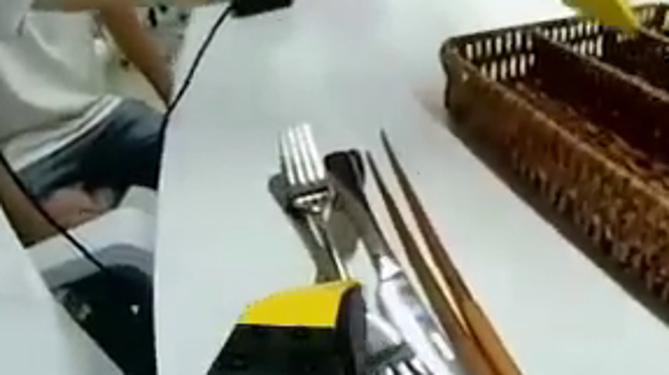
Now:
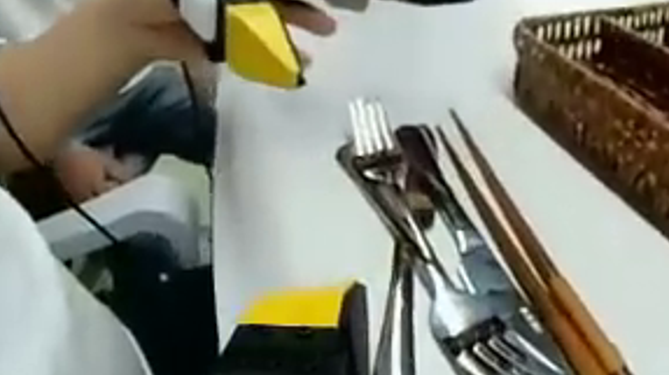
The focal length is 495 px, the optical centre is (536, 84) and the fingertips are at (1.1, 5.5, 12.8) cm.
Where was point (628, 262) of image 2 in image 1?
[545, 285]
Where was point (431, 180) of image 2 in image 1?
[356, 206]
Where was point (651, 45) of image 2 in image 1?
[580, 57]
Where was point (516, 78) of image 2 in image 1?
[446, 98]
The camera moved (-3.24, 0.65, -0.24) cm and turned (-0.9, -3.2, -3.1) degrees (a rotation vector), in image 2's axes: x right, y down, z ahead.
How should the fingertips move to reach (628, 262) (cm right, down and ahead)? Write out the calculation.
Same point in image 1: (545, 285)
Lens distortion: too large to triangulate
Estimated depth ≈ 22.1 cm
Right of the camera ≈ 4.3 cm
Down from the camera ≈ 8.5 cm
From the fingertips = (right, down, depth) - fingertips = (4.3, 8.5, 22.1) - (1.1, 5.5, 12.8) = (3.2, 3.0, 9.3) cm
If I closed now, would that point be between the fingertips? no
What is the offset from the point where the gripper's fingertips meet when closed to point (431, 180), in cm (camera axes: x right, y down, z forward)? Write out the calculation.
Same point in image 1: (356, 206)
Lens distortion: too large to triangulate
Estimated depth ≈ 27.1 cm
Right of the camera ≈ -5.9 cm
Down from the camera ≈ 5.5 cm
From the fingertips = (right, down, depth) - fingertips = (-5.9, 5.5, 27.1) - (1.1, 5.5, 12.8) = (-7.0, 0.0, 14.3) cm
If I closed now, would that point be between the fingertips? no
